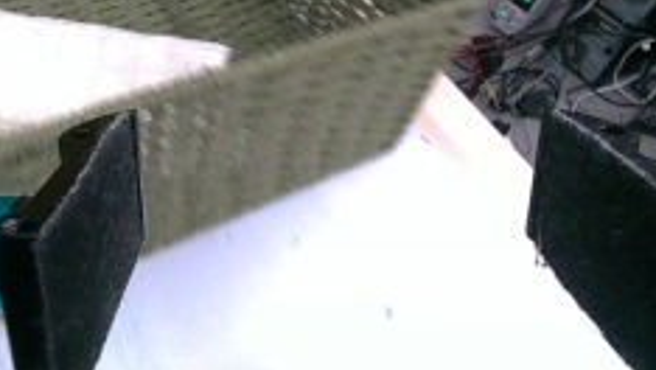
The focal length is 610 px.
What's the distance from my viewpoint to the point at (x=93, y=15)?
38 cm

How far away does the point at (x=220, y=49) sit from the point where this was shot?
35 cm

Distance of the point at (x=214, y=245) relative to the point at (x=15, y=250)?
25 cm

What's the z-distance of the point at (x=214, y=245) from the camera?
31 cm

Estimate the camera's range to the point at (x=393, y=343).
31 cm

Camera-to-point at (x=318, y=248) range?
33 cm

